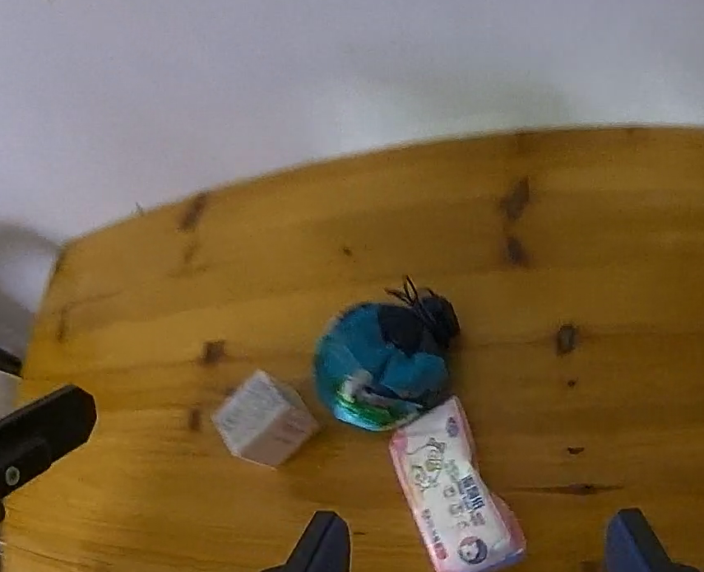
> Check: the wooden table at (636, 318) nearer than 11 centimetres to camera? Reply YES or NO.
NO
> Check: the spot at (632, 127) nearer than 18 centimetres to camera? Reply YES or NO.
NO
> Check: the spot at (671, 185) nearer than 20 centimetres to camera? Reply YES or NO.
NO
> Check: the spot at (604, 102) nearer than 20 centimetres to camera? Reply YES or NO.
NO
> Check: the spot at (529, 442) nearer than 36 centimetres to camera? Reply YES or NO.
YES
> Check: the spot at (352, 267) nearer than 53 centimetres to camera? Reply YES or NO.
YES
